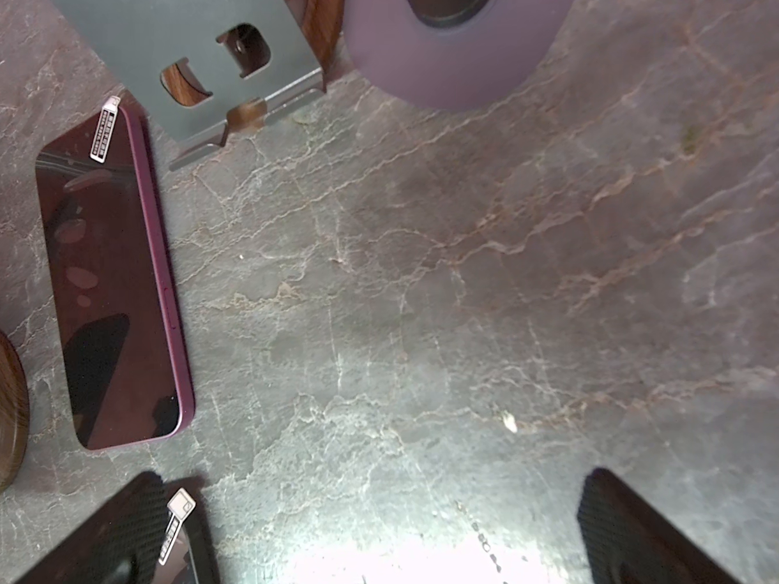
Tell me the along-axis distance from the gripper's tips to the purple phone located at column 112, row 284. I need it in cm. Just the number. 11.4
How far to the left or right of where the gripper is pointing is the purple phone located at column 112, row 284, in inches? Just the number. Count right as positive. -4.6
